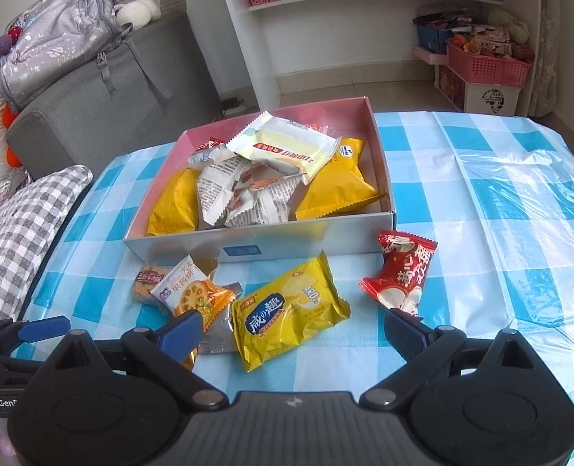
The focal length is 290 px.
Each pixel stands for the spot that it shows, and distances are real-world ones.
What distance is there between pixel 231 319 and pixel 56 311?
0.264 meters

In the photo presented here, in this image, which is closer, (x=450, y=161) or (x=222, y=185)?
(x=222, y=185)

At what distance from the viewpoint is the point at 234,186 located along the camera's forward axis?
0.839 ft

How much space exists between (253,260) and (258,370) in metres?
0.097

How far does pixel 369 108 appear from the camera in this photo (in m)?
0.298

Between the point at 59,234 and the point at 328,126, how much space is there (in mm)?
451

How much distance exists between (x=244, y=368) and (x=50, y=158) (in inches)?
22.39

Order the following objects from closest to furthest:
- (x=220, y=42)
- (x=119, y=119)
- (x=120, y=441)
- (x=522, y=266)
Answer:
(x=120, y=441), (x=522, y=266), (x=119, y=119), (x=220, y=42)

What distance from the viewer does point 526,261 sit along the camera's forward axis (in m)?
0.190

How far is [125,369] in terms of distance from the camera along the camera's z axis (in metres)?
0.076

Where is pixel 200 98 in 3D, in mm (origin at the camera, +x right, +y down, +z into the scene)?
(-324, -506, 985)

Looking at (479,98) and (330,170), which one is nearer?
(330,170)

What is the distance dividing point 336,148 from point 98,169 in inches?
20.33

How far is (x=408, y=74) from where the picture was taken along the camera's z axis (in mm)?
1096

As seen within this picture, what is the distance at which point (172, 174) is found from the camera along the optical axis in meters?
0.348

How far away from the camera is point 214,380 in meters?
0.199

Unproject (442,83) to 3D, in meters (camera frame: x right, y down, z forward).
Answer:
(0.638, -0.631, 0.979)

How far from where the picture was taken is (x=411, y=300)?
183 mm

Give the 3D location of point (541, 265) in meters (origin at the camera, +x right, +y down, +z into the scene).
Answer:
(0.223, 0.026, 0.182)

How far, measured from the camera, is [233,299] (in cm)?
22.5

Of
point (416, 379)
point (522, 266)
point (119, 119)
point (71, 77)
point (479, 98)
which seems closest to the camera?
point (416, 379)

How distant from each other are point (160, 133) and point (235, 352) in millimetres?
722

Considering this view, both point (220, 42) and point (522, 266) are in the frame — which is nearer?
point (522, 266)
